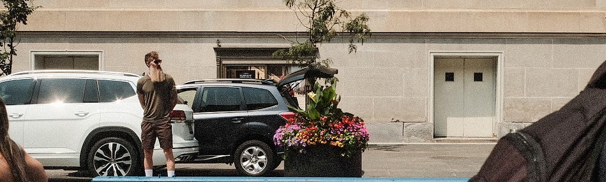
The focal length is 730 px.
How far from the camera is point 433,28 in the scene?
20.4 metres

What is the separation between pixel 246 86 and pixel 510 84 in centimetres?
1009

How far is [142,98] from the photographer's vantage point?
38.2ft

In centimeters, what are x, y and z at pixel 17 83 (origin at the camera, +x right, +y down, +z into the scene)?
(-484, -12, 1282)

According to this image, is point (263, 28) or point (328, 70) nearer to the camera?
point (328, 70)

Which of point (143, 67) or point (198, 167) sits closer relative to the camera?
point (198, 167)

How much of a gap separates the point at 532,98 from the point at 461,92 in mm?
2035

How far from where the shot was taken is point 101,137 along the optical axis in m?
12.6

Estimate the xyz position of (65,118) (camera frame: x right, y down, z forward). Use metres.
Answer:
(-3.97, 0.46, 12.54)

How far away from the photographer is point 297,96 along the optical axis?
20606 millimetres

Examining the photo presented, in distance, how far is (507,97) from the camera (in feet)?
67.7

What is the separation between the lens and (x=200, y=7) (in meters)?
21.1

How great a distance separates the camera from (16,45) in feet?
67.9

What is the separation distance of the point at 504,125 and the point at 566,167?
20.2 metres

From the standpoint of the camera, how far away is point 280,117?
13092 millimetres

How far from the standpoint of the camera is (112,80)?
12827mm

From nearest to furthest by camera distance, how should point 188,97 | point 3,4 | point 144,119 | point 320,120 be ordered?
point 320,120, point 144,119, point 188,97, point 3,4

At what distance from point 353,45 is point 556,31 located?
5.84 metres

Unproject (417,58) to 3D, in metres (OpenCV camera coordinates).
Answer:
(3.27, -0.92, 20.61)

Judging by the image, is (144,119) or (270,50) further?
(270,50)

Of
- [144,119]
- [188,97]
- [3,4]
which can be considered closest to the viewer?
[144,119]

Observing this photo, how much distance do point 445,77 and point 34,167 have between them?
1801cm

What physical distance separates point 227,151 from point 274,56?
653 cm
